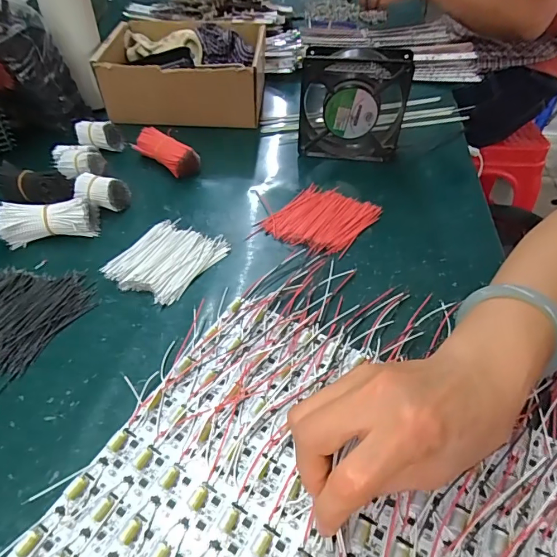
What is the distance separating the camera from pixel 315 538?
0.238m

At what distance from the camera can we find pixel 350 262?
0.407 meters

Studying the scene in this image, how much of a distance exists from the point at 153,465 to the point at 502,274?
0.294 meters

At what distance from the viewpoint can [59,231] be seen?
0.413 meters

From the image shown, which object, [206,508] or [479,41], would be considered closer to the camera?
[206,508]

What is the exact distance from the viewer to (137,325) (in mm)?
347

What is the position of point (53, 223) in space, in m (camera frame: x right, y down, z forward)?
(-0.224, -0.055, 0.405)

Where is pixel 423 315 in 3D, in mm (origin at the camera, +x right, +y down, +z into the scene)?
(119, 30, 356)

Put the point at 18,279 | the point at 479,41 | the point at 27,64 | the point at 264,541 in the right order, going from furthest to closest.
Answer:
the point at 479,41, the point at 27,64, the point at 18,279, the point at 264,541

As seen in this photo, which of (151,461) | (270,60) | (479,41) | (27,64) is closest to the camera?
(151,461)

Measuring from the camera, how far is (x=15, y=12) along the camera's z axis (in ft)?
1.498

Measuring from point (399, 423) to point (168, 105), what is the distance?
1.775 ft

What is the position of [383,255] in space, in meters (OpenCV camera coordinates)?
(0.101, -0.022, 0.417)

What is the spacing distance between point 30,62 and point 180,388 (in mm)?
441

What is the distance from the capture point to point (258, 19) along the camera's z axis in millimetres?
819

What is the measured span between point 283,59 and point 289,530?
678 millimetres

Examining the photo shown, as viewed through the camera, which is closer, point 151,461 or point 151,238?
point 151,461

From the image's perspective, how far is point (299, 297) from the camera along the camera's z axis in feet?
1.208

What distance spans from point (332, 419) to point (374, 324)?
0.145 m

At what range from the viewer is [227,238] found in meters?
0.428

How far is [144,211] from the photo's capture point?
1.504 feet

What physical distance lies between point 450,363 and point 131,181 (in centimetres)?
40.4

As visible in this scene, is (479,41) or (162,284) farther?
(479,41)
